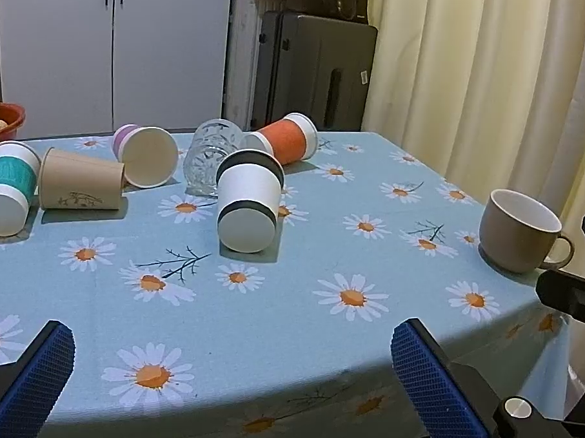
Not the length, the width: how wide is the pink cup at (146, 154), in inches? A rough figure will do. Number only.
3

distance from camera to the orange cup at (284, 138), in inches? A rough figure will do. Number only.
21

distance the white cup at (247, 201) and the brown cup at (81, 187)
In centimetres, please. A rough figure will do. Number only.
17

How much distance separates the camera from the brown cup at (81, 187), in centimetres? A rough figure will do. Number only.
39

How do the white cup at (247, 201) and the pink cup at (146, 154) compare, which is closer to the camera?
white cup

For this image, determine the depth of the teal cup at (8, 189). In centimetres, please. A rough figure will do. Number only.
34

